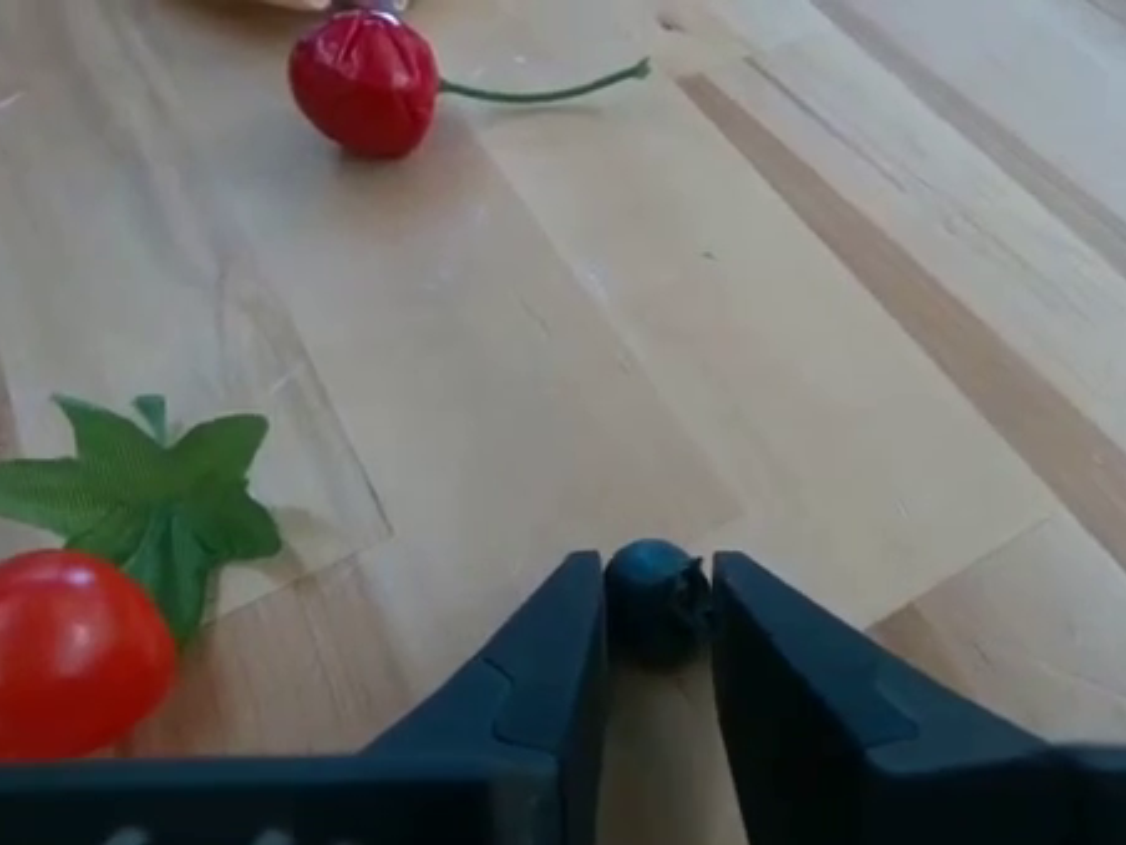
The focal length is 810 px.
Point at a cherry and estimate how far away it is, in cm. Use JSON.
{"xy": [367, 81], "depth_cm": 14.1}
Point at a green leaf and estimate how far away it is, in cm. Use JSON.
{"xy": [173, 519], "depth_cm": 11.3}
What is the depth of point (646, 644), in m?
0.106
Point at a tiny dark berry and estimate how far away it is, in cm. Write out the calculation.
Position in the image: (651, 594)
Opposite edges: (657, 539), (657, 669)
Apparent size = 669 - 539 = 130 px
True size ≈ 1.7 cm
Depth = focal length * true size / apparent size = 810 * 1.7 / 130 = 10.6 cm
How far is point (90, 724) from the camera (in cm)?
9.0
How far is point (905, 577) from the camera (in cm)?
11.5
